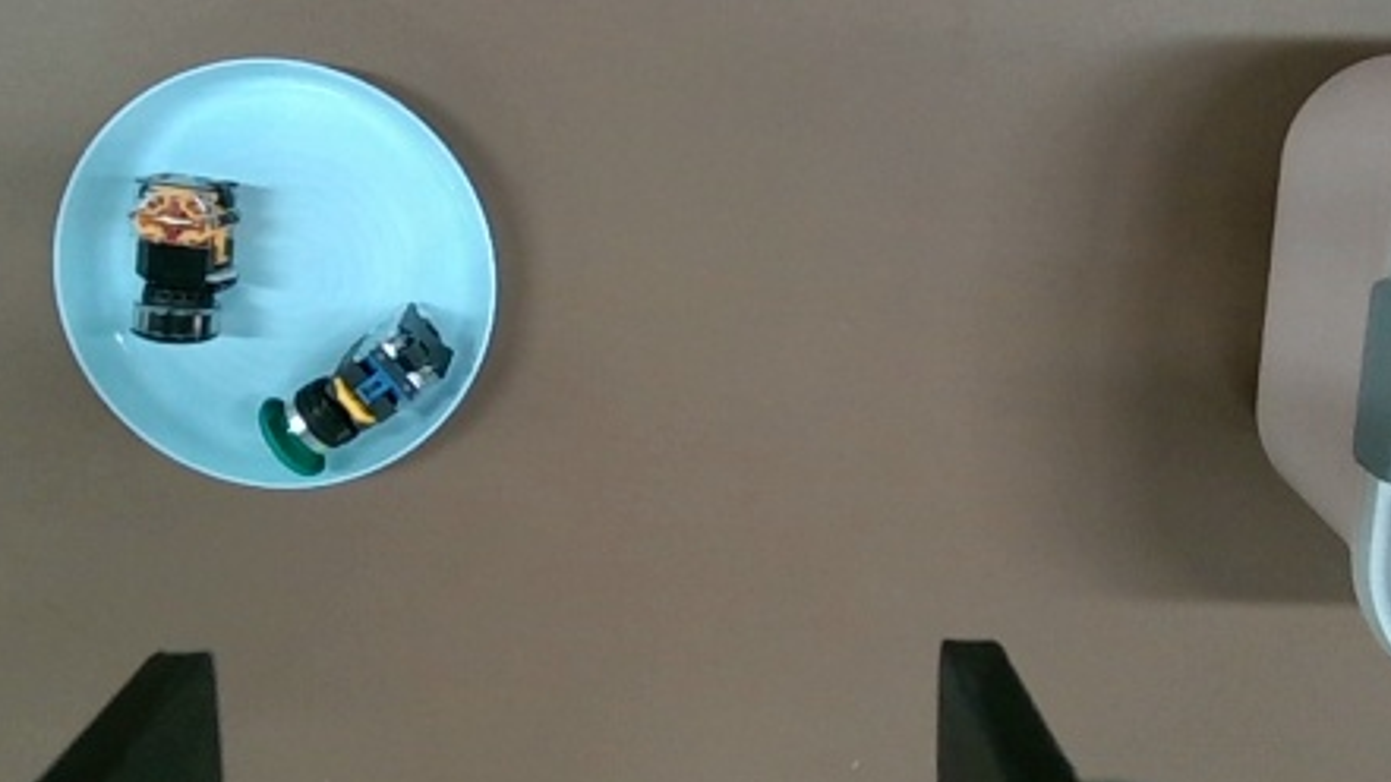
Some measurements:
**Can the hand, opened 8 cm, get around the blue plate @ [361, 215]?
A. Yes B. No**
B

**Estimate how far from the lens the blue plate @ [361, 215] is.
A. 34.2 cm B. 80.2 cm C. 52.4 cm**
C

